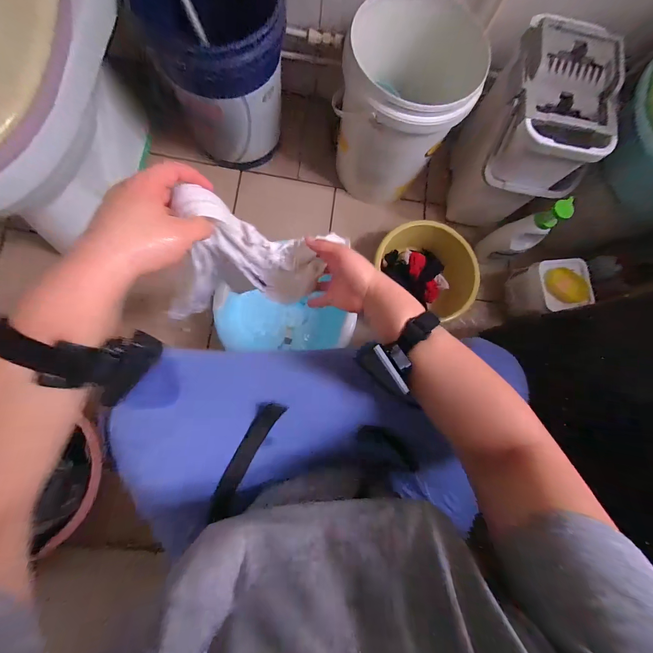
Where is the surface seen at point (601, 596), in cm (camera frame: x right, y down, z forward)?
(16.5, 16.3, 17.5)

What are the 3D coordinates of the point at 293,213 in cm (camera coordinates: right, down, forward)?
(-10.6, -36.8, 94.4)

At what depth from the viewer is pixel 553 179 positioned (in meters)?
0.716

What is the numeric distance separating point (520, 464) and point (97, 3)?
1.005 meters

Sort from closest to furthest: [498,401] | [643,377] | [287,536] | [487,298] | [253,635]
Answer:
[253,635]
[287,536]
[498,401]
[643,377]
[487,298]

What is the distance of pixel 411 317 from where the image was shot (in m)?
0.336

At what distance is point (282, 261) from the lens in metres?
0.489

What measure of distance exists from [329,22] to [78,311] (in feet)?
3.204

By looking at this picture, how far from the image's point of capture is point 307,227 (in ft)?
3.090

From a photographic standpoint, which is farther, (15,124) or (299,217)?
(299,217)

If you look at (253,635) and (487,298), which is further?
(487,298)

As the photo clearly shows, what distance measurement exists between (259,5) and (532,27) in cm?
62.1

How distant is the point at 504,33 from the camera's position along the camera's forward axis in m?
0.743

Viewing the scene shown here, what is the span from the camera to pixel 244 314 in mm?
766

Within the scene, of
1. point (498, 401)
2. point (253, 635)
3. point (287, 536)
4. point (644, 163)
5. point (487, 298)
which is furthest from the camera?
point (487, 298)

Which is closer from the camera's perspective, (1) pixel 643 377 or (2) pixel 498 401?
(2) pixel 498 401

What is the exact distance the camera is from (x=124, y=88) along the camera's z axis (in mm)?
740

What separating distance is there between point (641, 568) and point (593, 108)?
0.890m

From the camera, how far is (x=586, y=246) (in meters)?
0.826

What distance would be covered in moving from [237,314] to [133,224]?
515mm

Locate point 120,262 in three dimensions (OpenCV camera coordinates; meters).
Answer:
(-0.170, -0.053, 0.240)

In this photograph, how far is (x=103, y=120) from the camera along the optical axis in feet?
2.493

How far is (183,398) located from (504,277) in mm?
951
